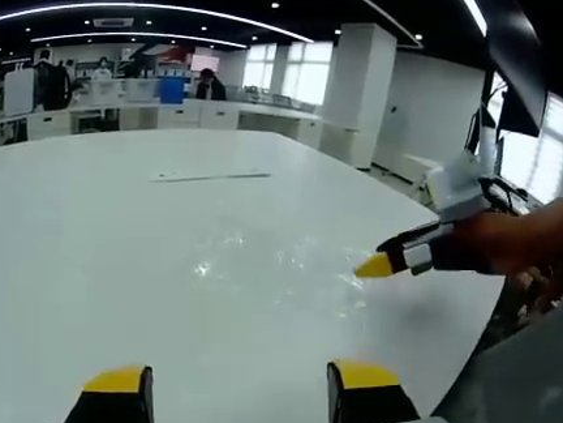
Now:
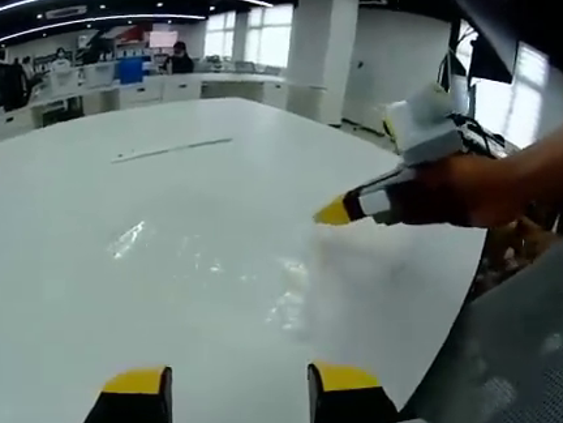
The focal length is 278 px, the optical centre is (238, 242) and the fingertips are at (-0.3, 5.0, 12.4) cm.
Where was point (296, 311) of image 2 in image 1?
[319, 340]
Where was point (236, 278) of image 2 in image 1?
[261, 307]
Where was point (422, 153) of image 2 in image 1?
[455, 212]
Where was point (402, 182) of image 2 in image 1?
[440, 236]
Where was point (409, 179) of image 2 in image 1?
[446, 233]
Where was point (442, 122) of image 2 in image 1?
[472, 186]
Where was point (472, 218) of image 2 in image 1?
[493, 266]
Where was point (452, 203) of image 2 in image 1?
[477, 256]
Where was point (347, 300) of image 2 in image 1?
[369, 336]
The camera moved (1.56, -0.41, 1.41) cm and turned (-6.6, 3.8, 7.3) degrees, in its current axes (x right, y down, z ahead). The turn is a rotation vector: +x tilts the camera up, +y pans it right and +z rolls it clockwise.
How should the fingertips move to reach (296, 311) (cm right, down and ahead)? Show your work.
Match in image 1: (319, 340)
Lens distortion: too large to triangulate
Estimated depth ~ 25.3 cm
Right of the camera ~ 5.4 cm
Down from the camera ~ 6.5 cm
Offset = (right, down, depth) - fingertips = (5.4, 6.5, 25.3) - (-0.3, 5.0, 12.4) = (5.7, 1.5, 12.9) cm
Between the fingers? no
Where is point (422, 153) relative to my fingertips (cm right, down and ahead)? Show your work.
Match in image 1: (455, 212)
Lens distortion: too large to triangulate
Estimated depth ~ 20.9 cm
Right of the camera ~ 17.3 cm
Down from the camera ~ -8.4 cm
Offset = (right, down, depth) - fingertips = (17.3, -8.4, 20.9) - (-0.3, 5.0, 12.4) = (17.6, -13.4, 8.5) cm
Between the fingers? no
